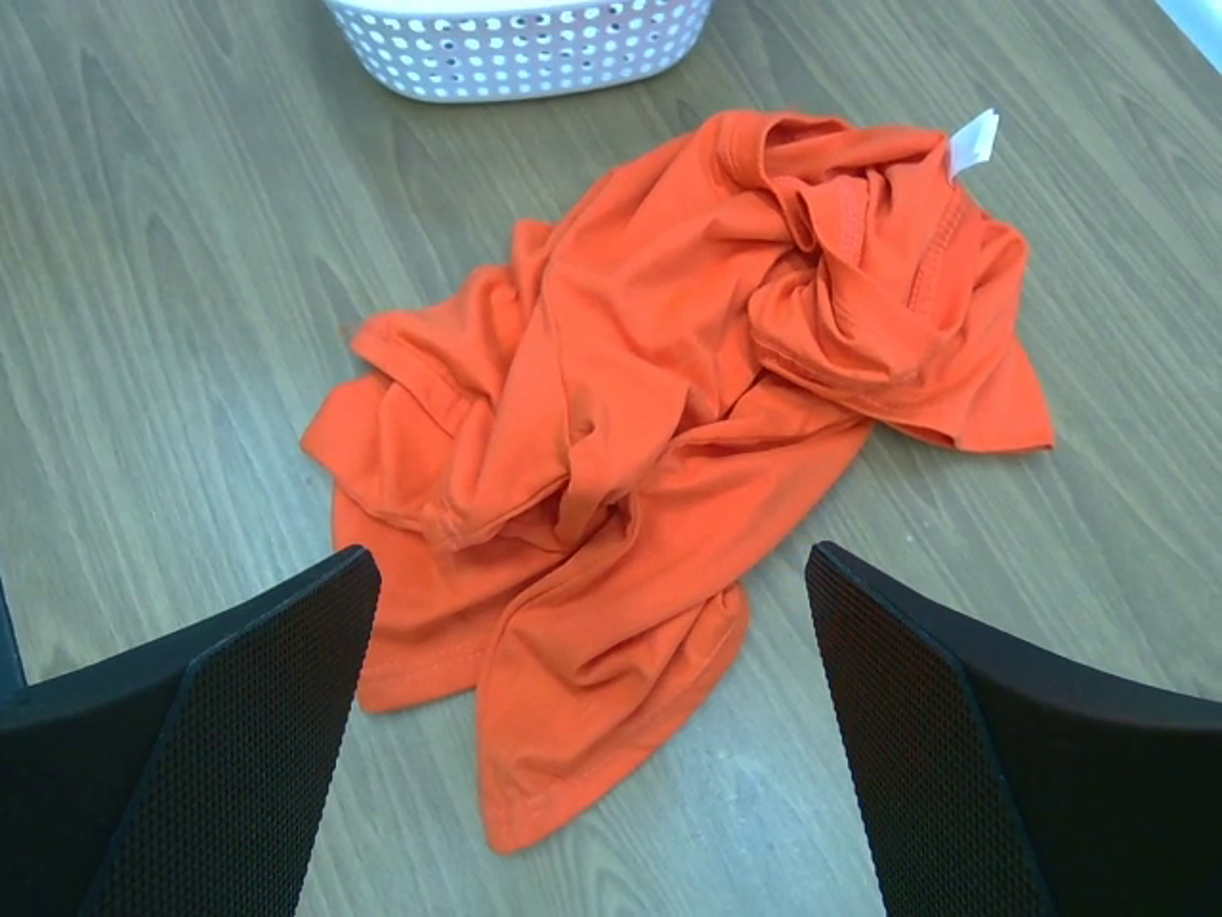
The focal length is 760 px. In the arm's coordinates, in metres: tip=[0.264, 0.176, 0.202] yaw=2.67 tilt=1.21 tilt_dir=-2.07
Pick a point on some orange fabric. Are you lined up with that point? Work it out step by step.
Orange fabric: at (575, 444)
Where the gripper would land if lowered straight down: (577, 644)
Offset right in the picture ≈ -0.002 m
Offset up in the picture ≈ 0.066 m
Picture right, in the arm's axes = (cos(yaw), sin(yaw)) = (cos(2.67), sin(2.67)) = (-0.891, 0.454)
Picture up, in the arm's axes = (-sin(yaw), cos(yaw)) = (-0.454, -0.891)
Move = offset right × picture right + offset up × picture up = -0.002 × (-0.891, 0.454) + 0.066 × (-0.454, -0.891) = (-0.028, -0.060) m
Goal = tip + move = (0.264, 0.176) + (-0.028, -0.060) = (0.236, 0.116) m
Distance to move = √((-0.028)² + (-0.060)²) = 0.066 m
Lined up (within 0.02 m)? 0.066 ≥ 0.02, so no
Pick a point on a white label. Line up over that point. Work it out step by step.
White label: at (974, 138)
Where the gripper would land if lowered straight down: (577, 644)
Offset right in the picture ≈ 0.173 m
Offset up in the picture ≈ 0.212 m
Picture right, in the arm's axes = (cos(yaw), sin(yaw)) = (cos(2.67), sin(2.67)) = (-0.891, 0.454)
Picture up, in the arm's axes = (-sin(yaw), cos(yaw)) = (-0.454, -0.891)
Move = offset right × picture right + offset up × picture up = 0.173 × (-0.891, 0.454) + 0.212 × (-0.454, -0.891) = (-0.250, -0.110) m
Goal = tip + move = (0.264, 0.176) + (-0.250, -0.110) = (0.014, 0.066) m
Distance to move = √((-0.250)² + (-0.110)²) = 0.273 m
Lined up before moving (within 0.02 m)? 0.273 ≥ 0.02, so no
